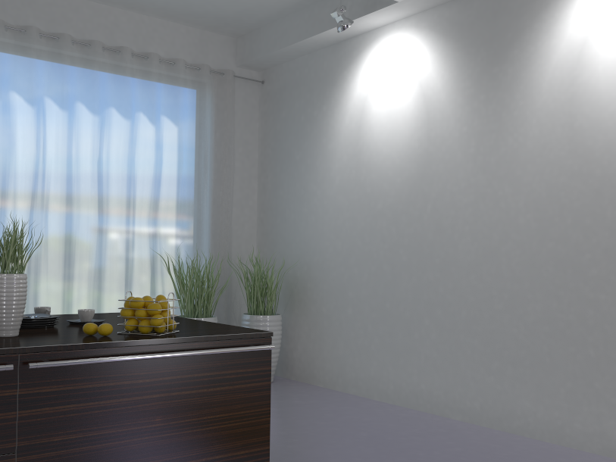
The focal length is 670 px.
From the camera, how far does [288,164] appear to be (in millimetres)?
6796

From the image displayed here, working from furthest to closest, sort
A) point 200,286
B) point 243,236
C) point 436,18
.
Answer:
1. point 243,236
2. point 200,286
3. point 436,18

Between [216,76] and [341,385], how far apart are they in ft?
10.9

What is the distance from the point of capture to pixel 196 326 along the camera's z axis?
3.15m

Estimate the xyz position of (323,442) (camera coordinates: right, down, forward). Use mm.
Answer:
(102, 1369, 4322)

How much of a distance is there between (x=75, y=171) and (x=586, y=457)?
456 centimetres

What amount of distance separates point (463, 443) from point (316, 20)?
12.5 feet

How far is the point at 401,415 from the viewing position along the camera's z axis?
17.0 ft

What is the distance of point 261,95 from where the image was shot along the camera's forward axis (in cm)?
722

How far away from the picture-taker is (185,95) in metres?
6.58

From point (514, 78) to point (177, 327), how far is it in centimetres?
309

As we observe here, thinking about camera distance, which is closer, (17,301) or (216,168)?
(17,301)

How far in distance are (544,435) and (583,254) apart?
1.23m

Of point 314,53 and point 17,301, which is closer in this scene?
point 17,301

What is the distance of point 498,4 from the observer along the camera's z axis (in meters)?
4.95

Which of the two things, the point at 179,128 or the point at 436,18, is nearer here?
the point at 436,18

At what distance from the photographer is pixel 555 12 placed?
4592mm

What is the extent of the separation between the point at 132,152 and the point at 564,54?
3760 millimetres

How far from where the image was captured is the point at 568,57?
14.8 feet

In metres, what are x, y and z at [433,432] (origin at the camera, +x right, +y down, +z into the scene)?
(0.87, 1.40, 4.68)

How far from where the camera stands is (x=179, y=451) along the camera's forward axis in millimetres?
2660

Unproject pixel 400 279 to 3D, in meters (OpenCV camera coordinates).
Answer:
(0.76, 0.40, 5.56)

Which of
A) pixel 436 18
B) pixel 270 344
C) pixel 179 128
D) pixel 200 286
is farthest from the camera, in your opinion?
pixel 179 128
